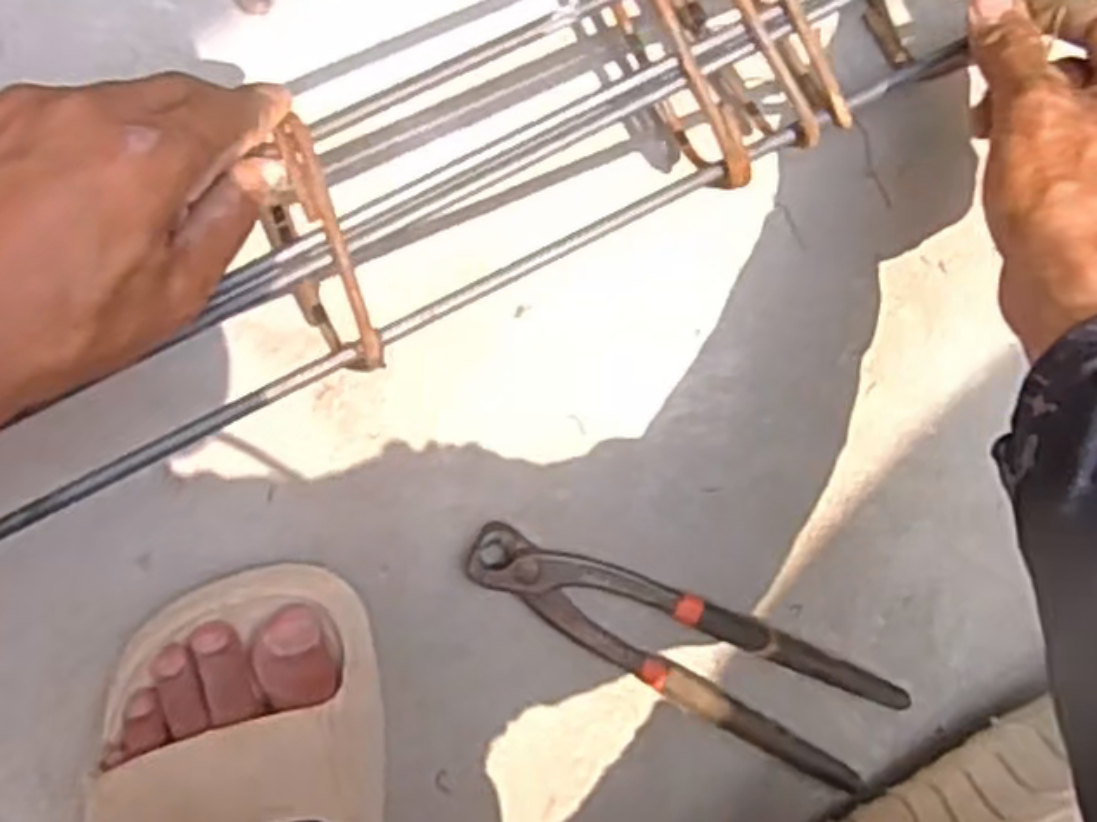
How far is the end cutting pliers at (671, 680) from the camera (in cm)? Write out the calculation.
Edge pixels: (469, 579), (859, 776)
True size across the view ≈ 20.7 cm
Size in pixels = √((859 - 469)² + (776 - 579)²) = 437 px
Focal length ≈ 1150 px
Depth = focal length × true size / size in pixels = 1150 × 20.7 / 437 = 54.5 cm
